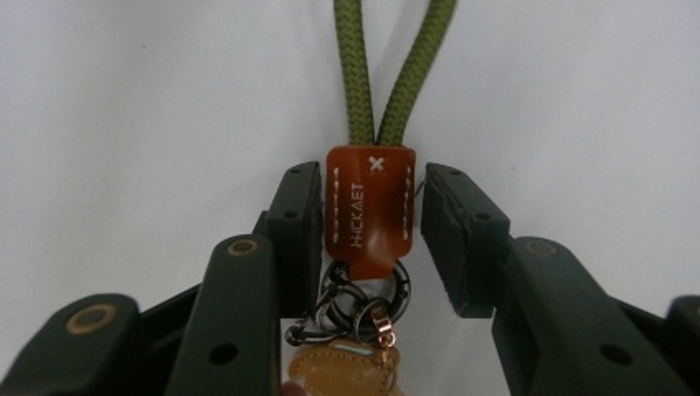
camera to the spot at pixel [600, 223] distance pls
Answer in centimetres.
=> 12.3
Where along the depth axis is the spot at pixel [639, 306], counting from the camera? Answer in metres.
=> 0.131
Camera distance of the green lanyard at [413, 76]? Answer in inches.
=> 3.5
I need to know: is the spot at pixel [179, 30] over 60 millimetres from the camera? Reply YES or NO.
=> YES
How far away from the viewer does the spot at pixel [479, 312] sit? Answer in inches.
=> 3.1
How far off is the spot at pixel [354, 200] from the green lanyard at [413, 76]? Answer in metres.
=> 0.034
